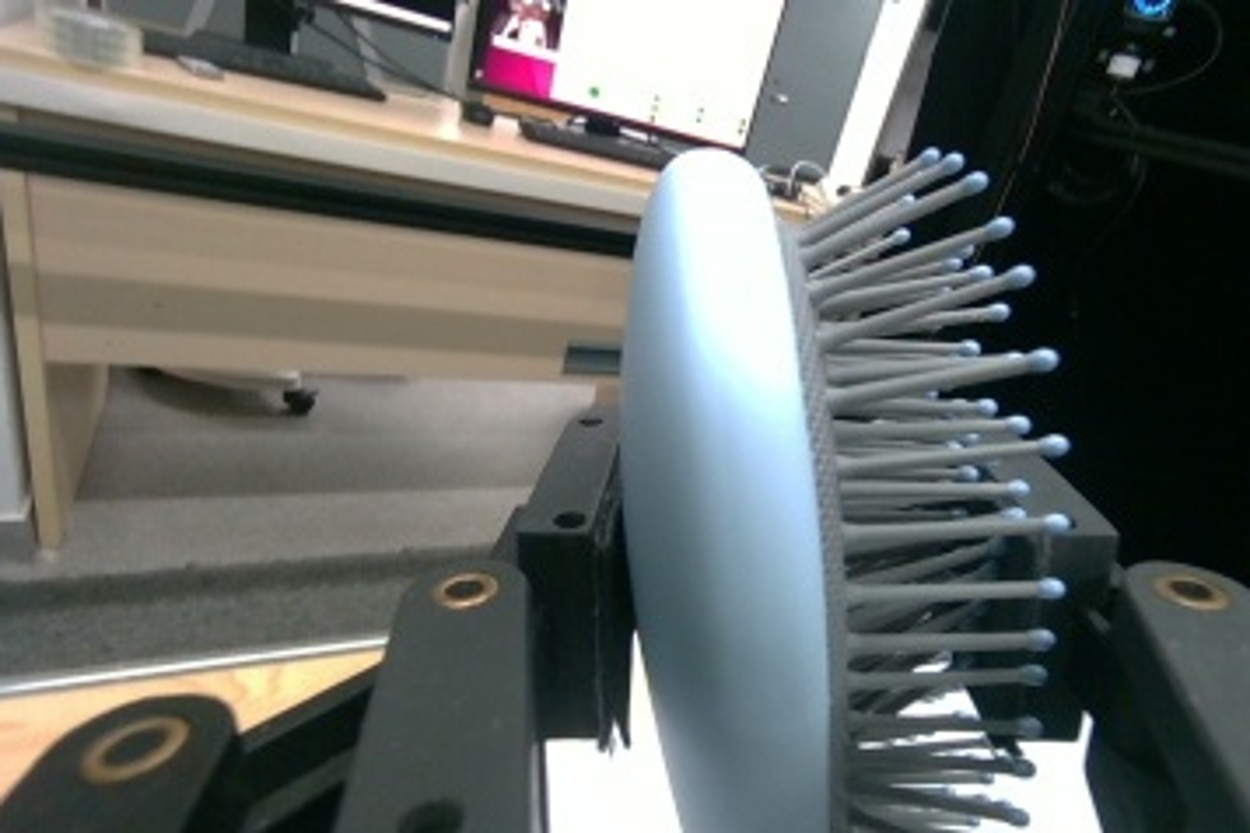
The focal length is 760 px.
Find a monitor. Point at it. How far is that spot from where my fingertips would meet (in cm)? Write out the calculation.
Where the fingertips would meet: at (770, 469), depth: about 11.4 cm
Monitor: at (649, 64), depth: about 156.7 cm
Ahead = object depth - fingertip depth = 156.7 - 11.4 = 145.3 cm
Right of the fingertips: about -12.6 cm
Down from the fingertips: about -74.3 cm
Straight-line distance = sqrt(ahead^2 + right^2 + down^2) = sqrt(145.3^2 + (-12.6)^2 + (-74.3)^2) = 163.7 cm
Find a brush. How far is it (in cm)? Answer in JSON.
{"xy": [824, 516], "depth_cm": 7.0}
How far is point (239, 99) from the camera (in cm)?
104.3
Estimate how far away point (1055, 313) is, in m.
1.408
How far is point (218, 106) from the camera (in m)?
1.002
